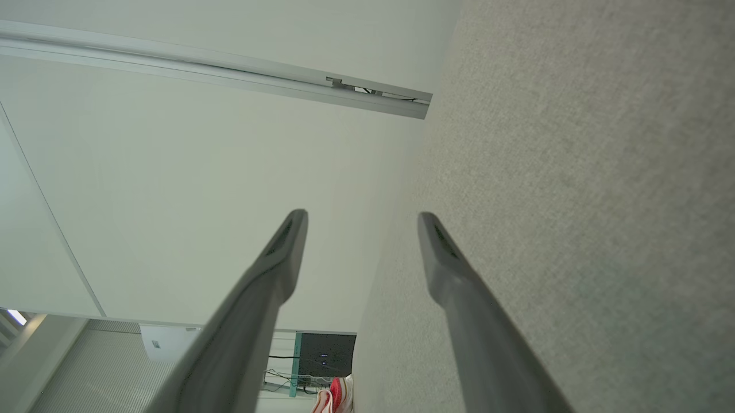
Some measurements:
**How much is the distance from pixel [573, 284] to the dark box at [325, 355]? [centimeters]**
214.7 centimeters

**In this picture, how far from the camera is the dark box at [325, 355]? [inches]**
77.5 inches

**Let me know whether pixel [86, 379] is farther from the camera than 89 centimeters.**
Yes

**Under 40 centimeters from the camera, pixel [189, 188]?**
No

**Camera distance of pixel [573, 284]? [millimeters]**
131 millimeters

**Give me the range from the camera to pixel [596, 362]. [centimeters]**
11.6 centimeters

